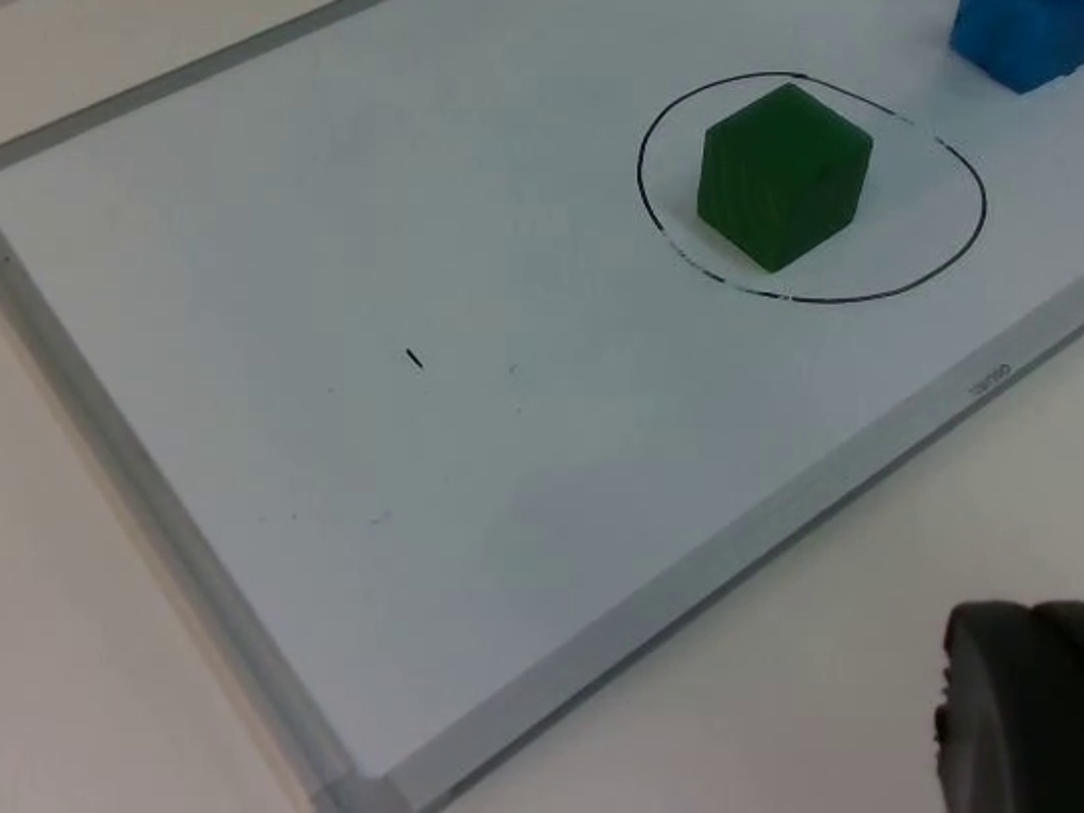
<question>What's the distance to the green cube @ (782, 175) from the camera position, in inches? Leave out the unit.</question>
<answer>19.6</answer>
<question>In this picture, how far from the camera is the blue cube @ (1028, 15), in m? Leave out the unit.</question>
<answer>0.575</answer>
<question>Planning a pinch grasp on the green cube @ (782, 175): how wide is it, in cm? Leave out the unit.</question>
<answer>7.4</answer>
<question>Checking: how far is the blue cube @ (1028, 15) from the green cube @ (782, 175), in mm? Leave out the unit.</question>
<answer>172</answer>
